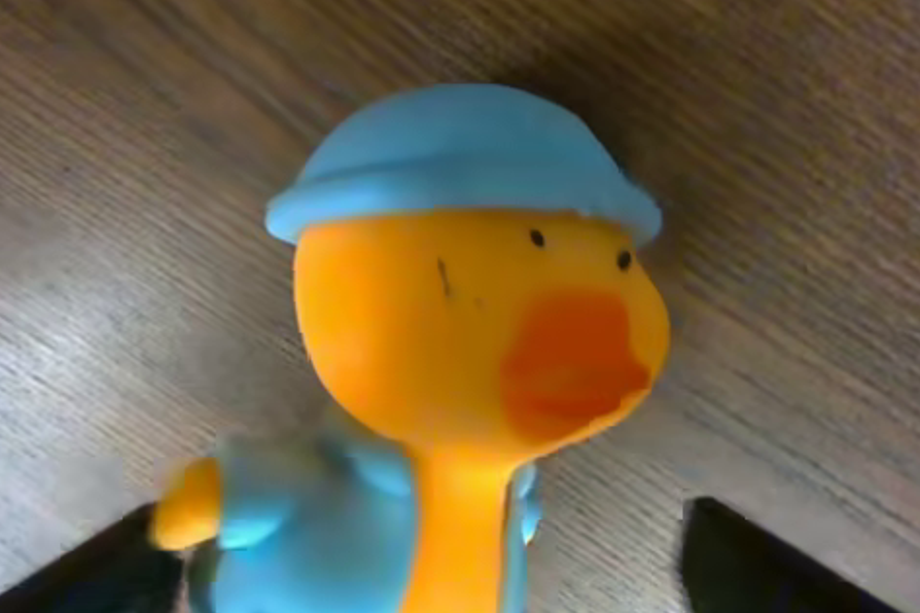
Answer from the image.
* **the duck near (463, 329) left/right from fingers:** right: 0.004 m
* **the duck near (463, 329) distance to camera:** 0.072 m
